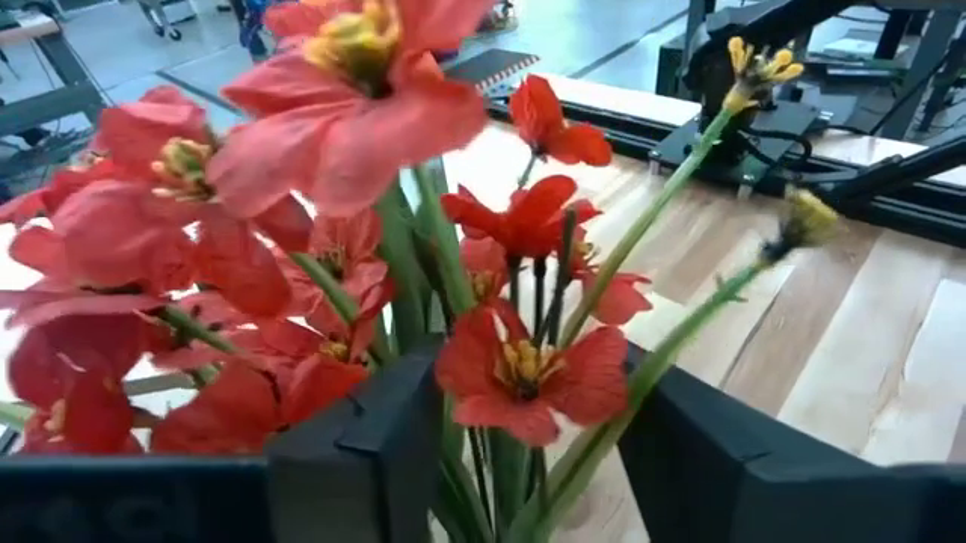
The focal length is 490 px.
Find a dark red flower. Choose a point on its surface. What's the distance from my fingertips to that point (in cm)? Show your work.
Where the fingertips would meet: at (531, 360), depth ≈ 11.0 cm
Dark red flower: at (510, 382), depth ≈ 8.7 cm
Forward = object depth − fingertip depth = 8.7 − 11.0 = -2.3 cm
Right of the fingertips ≈ -0.6 cm
Down from the fingertips ≈ 0.0 cm
Total distance = √(forward² + right² + down²) = √((-2.3)² + (-0.6)² + 0.0²) = 2.4 cm
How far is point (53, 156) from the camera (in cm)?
256.3
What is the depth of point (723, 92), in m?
0.499
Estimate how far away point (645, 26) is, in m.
3.539
